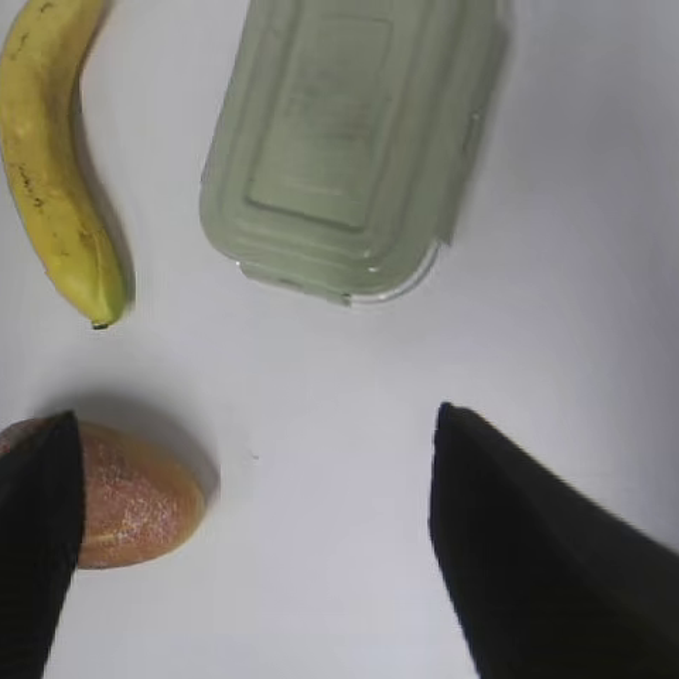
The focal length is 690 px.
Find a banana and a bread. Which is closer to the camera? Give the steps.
Banana: pixel (54, 170), depth ≈ 35.6 cm
Bread: pixel (139, 501), depth ≈ 30.4 cm
Depths: 30.4 < 35.6
Closer to the camera: bread
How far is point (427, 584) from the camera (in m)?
0.312
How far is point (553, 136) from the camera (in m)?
0.311
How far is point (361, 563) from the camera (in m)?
0.322
